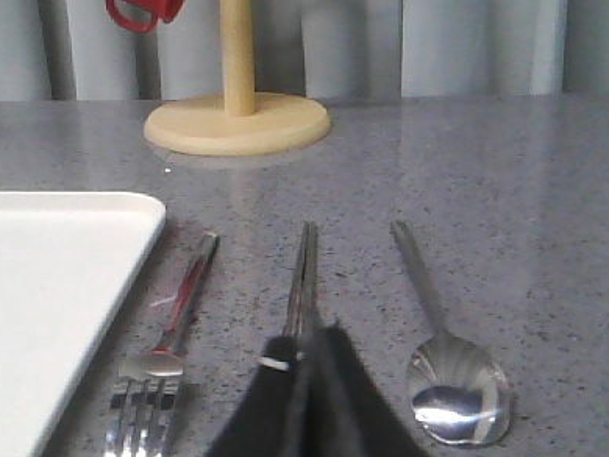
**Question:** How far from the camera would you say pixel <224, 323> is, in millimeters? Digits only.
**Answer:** 340

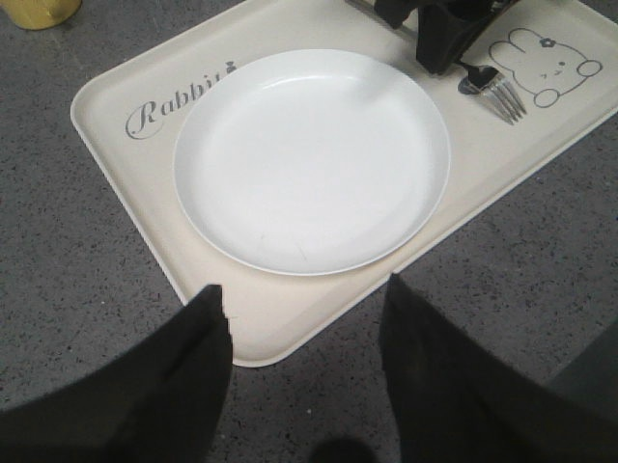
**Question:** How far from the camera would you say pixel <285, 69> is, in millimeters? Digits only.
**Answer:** 365

